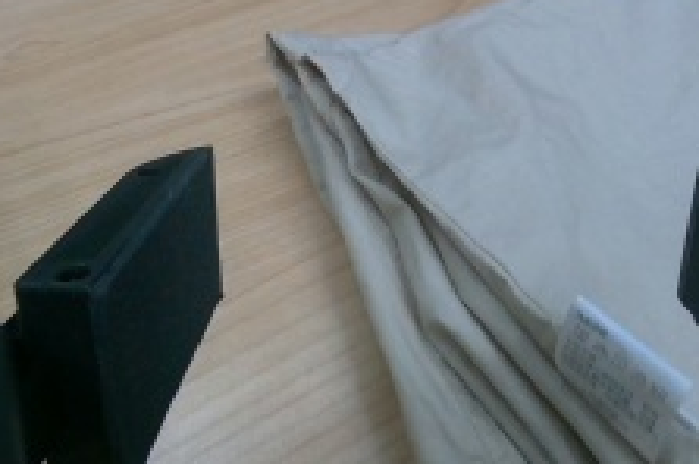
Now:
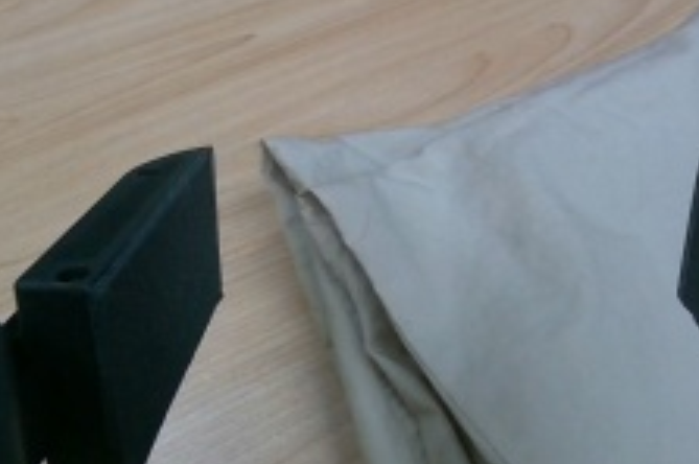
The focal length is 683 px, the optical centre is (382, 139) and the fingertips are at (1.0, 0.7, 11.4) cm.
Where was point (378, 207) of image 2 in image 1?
[361, 73]
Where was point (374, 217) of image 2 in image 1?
[358, 77]
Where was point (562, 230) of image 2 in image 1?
[507, 85]
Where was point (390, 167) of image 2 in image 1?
[372, 51]
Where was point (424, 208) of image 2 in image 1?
[400, 79]
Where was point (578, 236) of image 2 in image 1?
[520, 90]
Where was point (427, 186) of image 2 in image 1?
[402, 65]
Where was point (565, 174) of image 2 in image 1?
[514, 52]
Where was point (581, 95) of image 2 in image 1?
[529, 2]
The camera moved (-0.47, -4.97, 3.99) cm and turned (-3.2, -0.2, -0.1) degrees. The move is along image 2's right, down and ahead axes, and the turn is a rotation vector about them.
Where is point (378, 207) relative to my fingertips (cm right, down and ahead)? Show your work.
In image 1: (361, 73)
Lens distortion: small
Corrected for the turn = (361, 73) rotated by (3.2, 0.2, 0.1) degrees = (363, 34)
Disparity in y = 34 − 207 = -173 px
Pixels from centre = 34 − 139 = -105 px
Depth = (focal length × move down − pixels from centre × move ahead) / disparity = (683 × (-4.97) − (-105) × 3.99) / (-173) = (-3394.51 − (-418.95)) / (-173) = -2975.56 / (-173) = 17.2 cm
Right of the camera = (x − centre x) × depth / focal length = (378 − 382) × 17.2 / 683 = -0.1 cm
Down from the camera = (y − centre y) × depth / focal length = (207 − 139) × 17.2 / 683 = 1.7 cm
Offset = (right, down, depth) − fingertips = (-0.1, 1.7, 17.2) − (1.0, 0.7, 11.4) = (-1.1, 1.0, 5.8) cm
Between the fingers? no
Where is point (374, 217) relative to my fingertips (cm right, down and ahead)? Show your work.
In image 1: (358, 77)
Lens distortion: small
Corrected for the turn = (358, 77) rotated by (3.2, 0.2, 0.1) degrees = (360, 38)
Disparity in y = 38 − 217 = -179 px
Pixels from centre = 38 − 139 = -101 px
Depth = (focal length × move down − pixels from centre × move ahead) / disparity = (683 × (-4.97) − (-101) × 3.99) / (-179) = (-3394.51 − (-402.99)) / (-179) = -2991.52 / (-179) = 16.7 cm
Right of the camera = (x − centre x) × depth / focal length = (374 − 382) × 16.7 / 683 = -0.2 cm
Down from the camera = (y − centre y) × depth / focal length = (217 − 139) × 16.7 / 683 = 1.9 cm
Offset = (right, down, depth) − fingertips = (-0.2, 1.9, 16.7) − (1.0, 0.7, 11.4) = (-1.2, 1.2, 5.3) cm
Between the fingers? no
